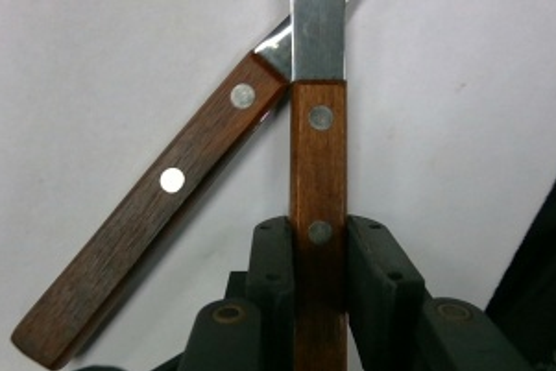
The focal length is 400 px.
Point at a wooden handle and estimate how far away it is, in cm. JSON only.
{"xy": [71, 309], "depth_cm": 10.3}
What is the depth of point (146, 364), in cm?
11.1
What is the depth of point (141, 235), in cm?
10.2
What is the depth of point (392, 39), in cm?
10.4
